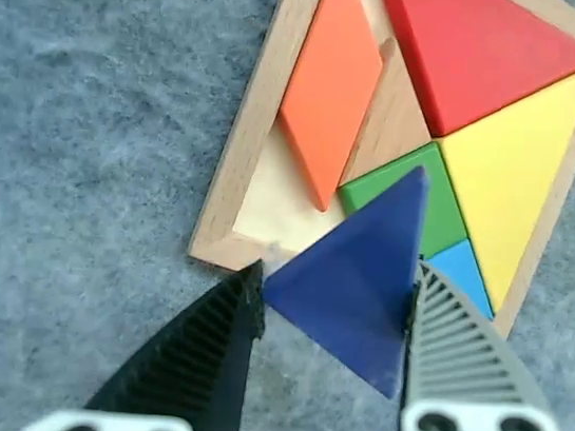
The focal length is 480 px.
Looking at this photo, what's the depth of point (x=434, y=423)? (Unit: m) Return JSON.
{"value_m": 0.074}
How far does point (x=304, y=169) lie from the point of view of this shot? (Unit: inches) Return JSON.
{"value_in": 5.8}
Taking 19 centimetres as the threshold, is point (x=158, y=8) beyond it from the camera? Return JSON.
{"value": false}
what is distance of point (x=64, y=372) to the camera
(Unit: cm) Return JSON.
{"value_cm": 14.3}
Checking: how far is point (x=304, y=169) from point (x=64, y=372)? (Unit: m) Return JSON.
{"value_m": 0.093}
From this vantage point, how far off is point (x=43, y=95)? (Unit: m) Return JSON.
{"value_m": 0.131}
